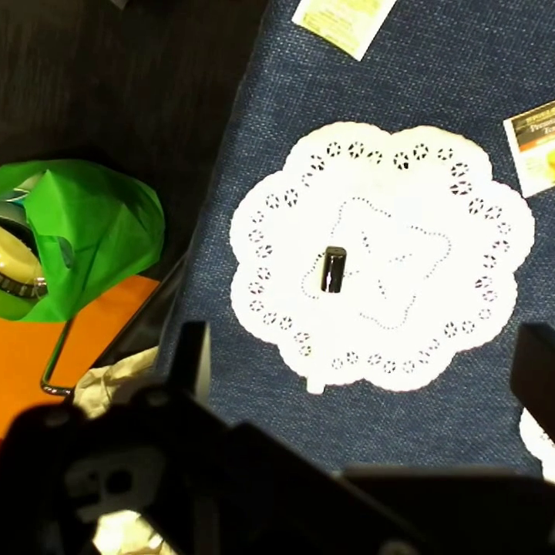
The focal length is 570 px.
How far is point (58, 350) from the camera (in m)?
1.01
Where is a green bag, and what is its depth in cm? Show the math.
Pixel: (92, 209)
Edge pixels: (42, 161), (42, 321)
Apparent size = 321 - 161 = 160 px
Physical size ≈ 29.6 cm
Distance = focal length × physical size / apparent size = 570 × 29.6 / 160 = 105.5 cm
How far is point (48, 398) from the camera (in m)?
1.44
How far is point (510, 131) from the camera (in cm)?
41.5
